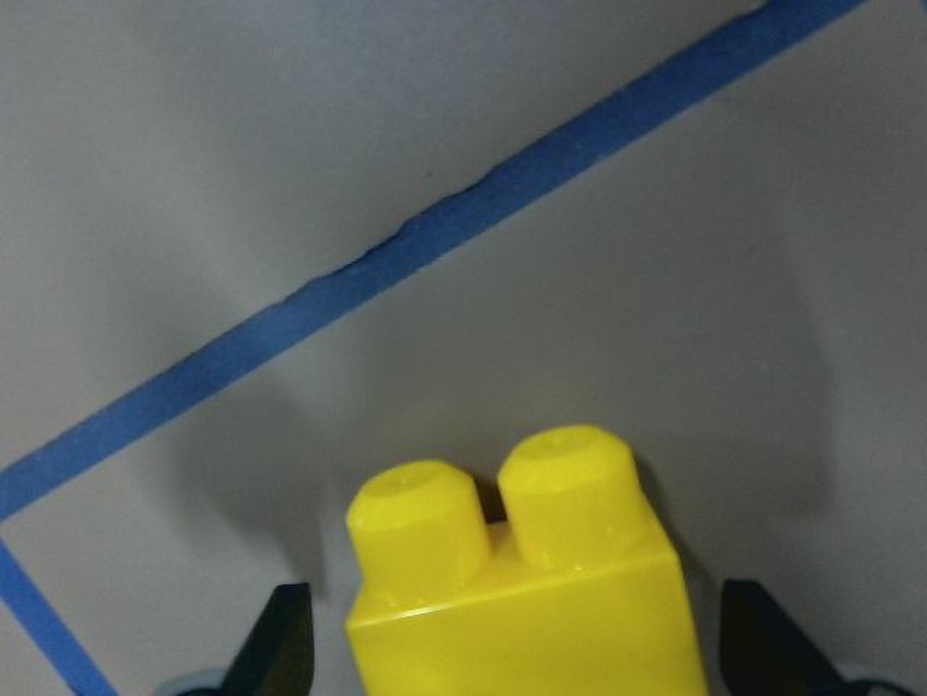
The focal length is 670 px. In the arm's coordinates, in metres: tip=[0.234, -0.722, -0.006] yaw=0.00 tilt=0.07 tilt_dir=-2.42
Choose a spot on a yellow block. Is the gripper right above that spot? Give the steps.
Yellow block: pixel (558, 601)
Where the gripper would land: (519, 591)
Offset right in the picture: about 0.007 m
Offset up in the picture: about 0.020 m
Picture right, in the arm's axes = (cos(yaw), sin(yaw)) = (cos(0.00), sin(0.00)) = (1.000, 0.000)
Picture up, in the arm's axes = (-sin(yaw), cos(yaw)) = (0.000, 1.000)
Move = offset right * picture right + offset up * picture up = 0.007 * (1.000, 0.000) + 0.020 * (0.000, 1.000) = (0.007, 0.020) m
Target = tip + move = (0.234, -0.722) + (0.007, 0.020) = (0.241, -0.702) m
Length of the move = sqrt(0.007^2 + 0.020^2) = 0.021 m
Lined up (within 0.02 m)? 0.021 >= 0.02, so no
